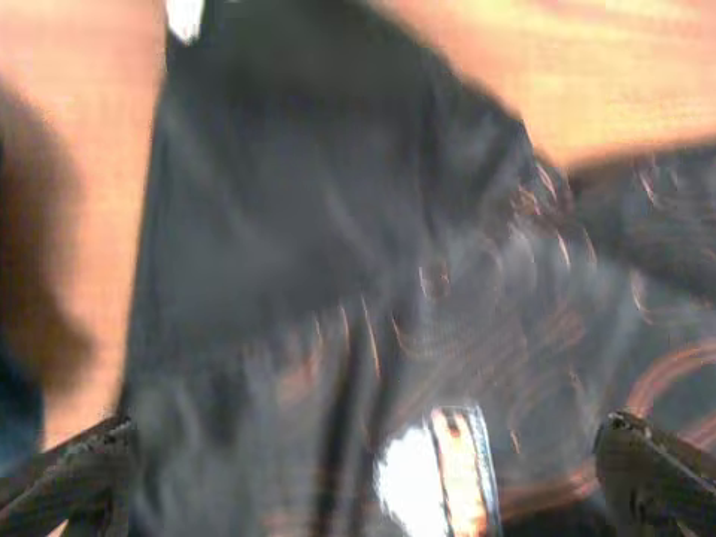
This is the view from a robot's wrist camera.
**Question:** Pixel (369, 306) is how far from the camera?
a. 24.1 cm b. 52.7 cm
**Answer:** a.

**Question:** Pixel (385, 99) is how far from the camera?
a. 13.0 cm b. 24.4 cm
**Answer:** b.

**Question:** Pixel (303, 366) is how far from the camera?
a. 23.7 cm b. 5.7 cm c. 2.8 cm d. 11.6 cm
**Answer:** a.

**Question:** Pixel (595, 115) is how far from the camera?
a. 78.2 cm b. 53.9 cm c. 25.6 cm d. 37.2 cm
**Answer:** c.

